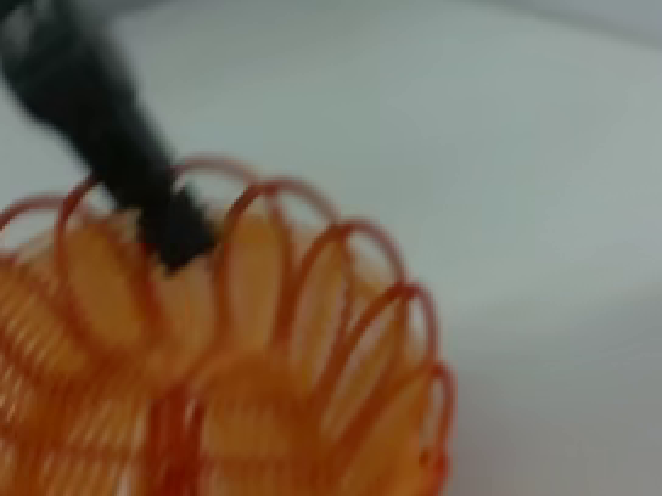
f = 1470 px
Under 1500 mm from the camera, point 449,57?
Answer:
Yes.
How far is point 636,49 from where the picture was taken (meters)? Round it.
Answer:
0.68 m.
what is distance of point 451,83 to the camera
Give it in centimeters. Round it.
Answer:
69 cm.
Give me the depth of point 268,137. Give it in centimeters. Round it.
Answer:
67 cm.
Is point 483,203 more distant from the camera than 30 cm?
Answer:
Yes.
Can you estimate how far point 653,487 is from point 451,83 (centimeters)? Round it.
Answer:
32 cm.
